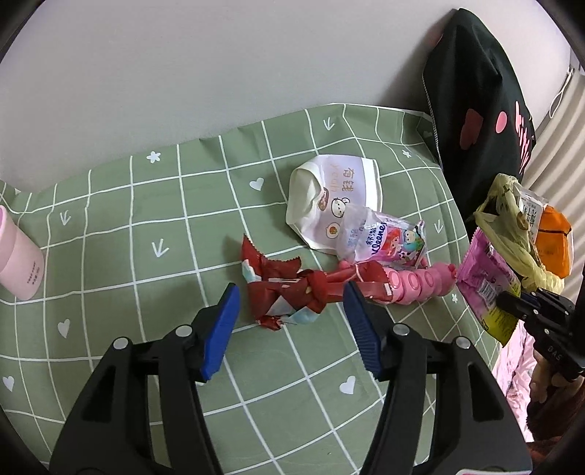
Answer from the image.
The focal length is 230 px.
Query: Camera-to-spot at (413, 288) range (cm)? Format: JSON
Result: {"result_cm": 17.4}
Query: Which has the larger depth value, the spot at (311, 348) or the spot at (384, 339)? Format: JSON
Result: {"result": "spot at (311, 348)"}
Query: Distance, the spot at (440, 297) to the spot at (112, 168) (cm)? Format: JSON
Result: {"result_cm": 37.9}
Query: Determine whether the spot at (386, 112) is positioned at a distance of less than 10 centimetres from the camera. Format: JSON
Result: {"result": false}
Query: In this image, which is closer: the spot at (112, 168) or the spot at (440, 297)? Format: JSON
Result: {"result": "spot at (112, 168)"}
